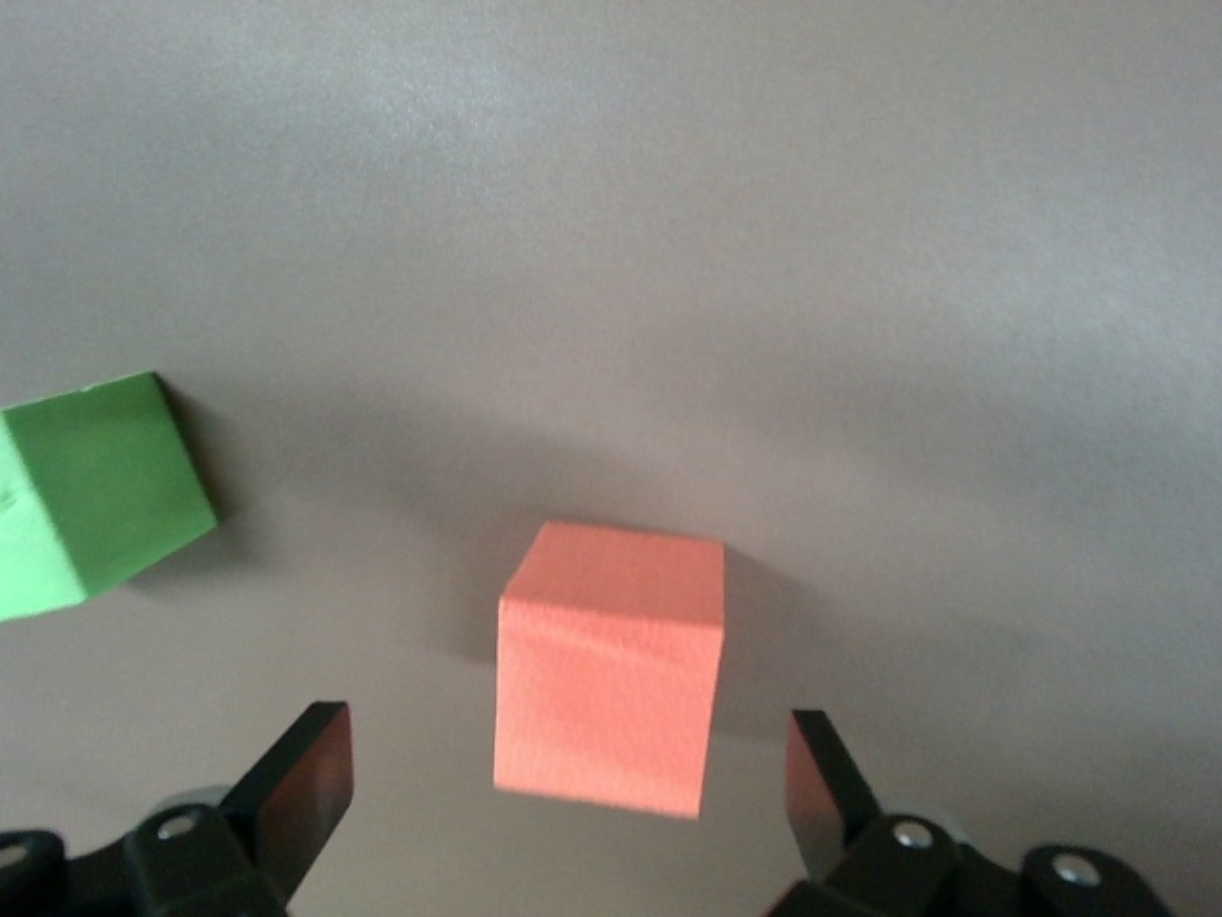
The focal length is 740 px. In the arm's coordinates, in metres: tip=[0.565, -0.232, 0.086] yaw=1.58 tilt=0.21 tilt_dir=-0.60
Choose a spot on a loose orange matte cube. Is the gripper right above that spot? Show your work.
Loose orange matte cube: at (611, 671)
Spot straight below the gripper: (592, 670)
Gap right in the image ≈ 0.005 m
Gap up in the image ≈ 0.000 m
Image right, in the arm's axes = (cos(yaw), sin(yaw)) = (cos(1.58), sin(1.58)) = (-0.009, 1.000)
Image up, in the arm's axes = (-sin(yaw), cos(yaw)) = (-1.000, -0.009)
Move = gap right × image right + gap up × image up = 0.005 × (-0.009, 1.000) + 0.000 × (-1.000, -0.009) = (0.000, 0.005) m
New position = tip + move = (0.565, -0.232) + (0.000, 0.005) = (0.565, -0.227) m
Distance to move = √(0.000² + 0.005²) = 0.005 m
Lined up (within 0.02 m)? 0.005 < 0.02, so yes
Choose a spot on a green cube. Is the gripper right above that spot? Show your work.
Green cube: at (94, 493)
Spot straight below the gripper: (592, 670)
Gap right in the image ≈ -0.155 m
Gap up in the image ≈ 0.040 m
Image right, in the arm's axes = (cos(yaw), sin(yaw)) = (cos(1.58), sin(1.58)) = (-0.009, 1.000)
Image up, in the arm's axes = (-sin(yaw), cos(yaw)) = (-1.000, -0.009)
Move = gap right × image right + gap up × image up = -0.155 × (-0.009, 1.000) + 0.040 × (-1.000, -0.009) = (-0.039, -0.155) m
New position = tip + move = (0.565, -0.232) + (-0.039, -0.155) = (0.526, -0.387) m
Distance to move = √((-0.039)² + (-0.155)²) = 0.160 m
Lined up (within 0.02 m)? 0.160 ≥ 0.02, so no
